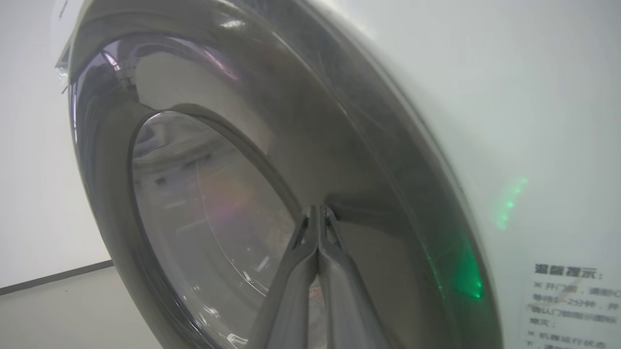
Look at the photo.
The depth at the spot at pixel column 565, row 29 is 2.8 inches.
The distance between the lens and the spot at pixel column 562, row 71 is 2.9 inches.
Straight-line distance, the spot at pixel column 562, row 71 to the spot at pixel column 565, row 29: 0.5 inches.
